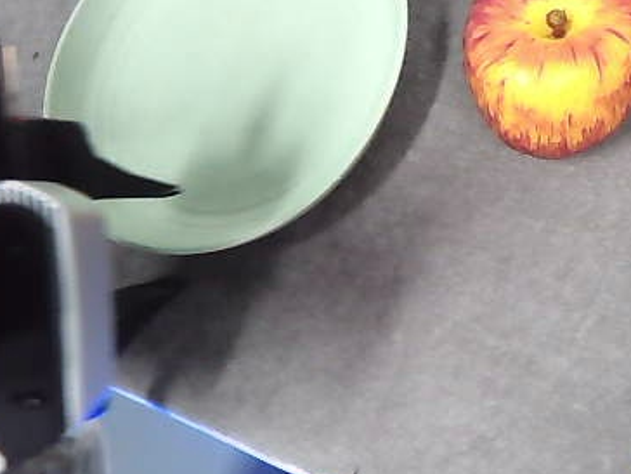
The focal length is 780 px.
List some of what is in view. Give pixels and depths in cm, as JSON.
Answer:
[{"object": "plate", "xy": [247, 42], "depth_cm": 42.8}, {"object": "apple", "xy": [557, 51], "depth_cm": 27.6}]

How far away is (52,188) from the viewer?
0.788ft

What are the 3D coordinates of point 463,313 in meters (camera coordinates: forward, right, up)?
(0.326, 0.063, -0.032)

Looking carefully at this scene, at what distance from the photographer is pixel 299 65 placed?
16.04 inches

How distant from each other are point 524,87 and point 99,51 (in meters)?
0.27

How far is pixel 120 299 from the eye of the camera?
0.34 meters

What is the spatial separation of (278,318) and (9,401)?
14.4cm

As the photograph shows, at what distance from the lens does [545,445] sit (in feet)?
0.96

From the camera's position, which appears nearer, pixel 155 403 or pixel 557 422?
pixel 557 422

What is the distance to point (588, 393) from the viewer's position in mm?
293

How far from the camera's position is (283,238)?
377 mm

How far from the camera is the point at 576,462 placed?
286 mm

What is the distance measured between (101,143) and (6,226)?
21.7cm

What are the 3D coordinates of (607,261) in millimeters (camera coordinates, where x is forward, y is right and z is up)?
(307, 118, -10)

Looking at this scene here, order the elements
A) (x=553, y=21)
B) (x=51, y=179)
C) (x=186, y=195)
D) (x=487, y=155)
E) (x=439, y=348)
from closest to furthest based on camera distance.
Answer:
(x=553, y=21) → (x=51, y=179) → (x=439, y=348) → (x=487, y=155) → (x=186, y=195)

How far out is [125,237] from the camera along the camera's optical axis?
15.50 inches

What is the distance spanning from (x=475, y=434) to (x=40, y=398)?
164 mm

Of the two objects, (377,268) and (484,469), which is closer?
(484,469)
